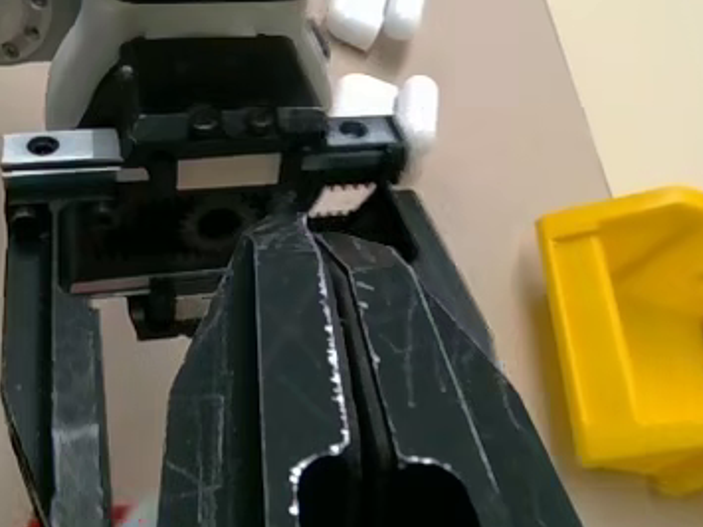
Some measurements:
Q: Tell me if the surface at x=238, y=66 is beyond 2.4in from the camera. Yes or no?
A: Yes
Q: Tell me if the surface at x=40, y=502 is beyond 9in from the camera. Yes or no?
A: No
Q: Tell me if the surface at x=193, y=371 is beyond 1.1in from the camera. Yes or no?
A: Yes
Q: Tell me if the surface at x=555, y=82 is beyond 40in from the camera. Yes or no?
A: No
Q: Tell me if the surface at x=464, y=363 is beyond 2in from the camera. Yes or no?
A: Yes
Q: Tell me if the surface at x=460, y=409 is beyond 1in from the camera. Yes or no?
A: Yes
